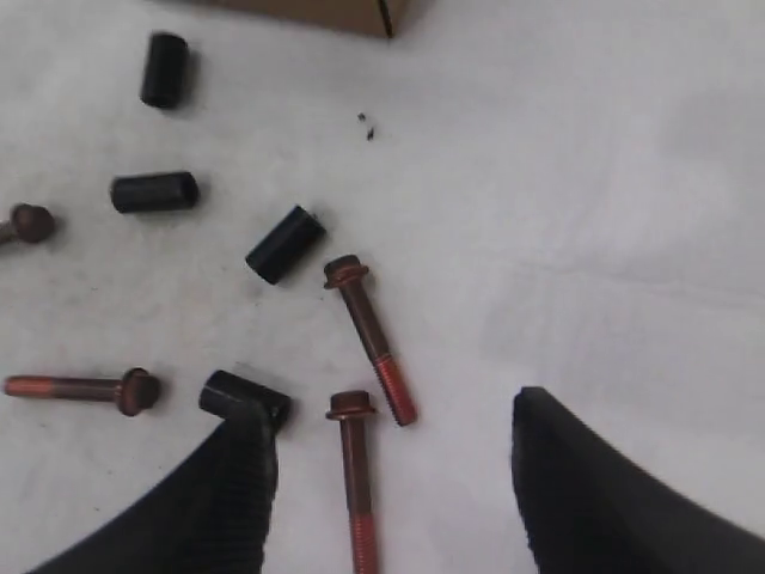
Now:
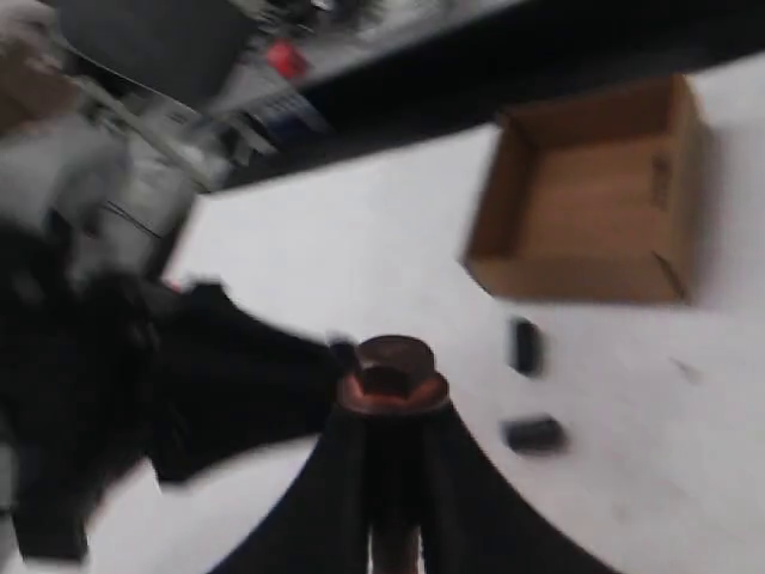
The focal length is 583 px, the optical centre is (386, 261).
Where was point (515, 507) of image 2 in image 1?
on the gripper
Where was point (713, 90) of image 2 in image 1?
out of view
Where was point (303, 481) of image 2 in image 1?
on the gripper
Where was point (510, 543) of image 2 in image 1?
on the gripper
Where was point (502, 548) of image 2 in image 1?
on the gripper
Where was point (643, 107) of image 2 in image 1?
out of view
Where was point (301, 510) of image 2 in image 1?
on the gripper
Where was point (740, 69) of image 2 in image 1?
out of view
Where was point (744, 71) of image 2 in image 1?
out of view
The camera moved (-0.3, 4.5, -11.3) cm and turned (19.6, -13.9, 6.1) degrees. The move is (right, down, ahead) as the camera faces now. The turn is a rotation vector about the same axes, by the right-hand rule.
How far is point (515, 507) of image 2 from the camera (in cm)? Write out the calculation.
Match in image 1: it moves with the camera, so can't triangulate
Depth by eye ~ 7.7 cm
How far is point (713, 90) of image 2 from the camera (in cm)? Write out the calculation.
Match in image 1: out of view, so can't triangulate
Depth by eye ~ 34.9 cm
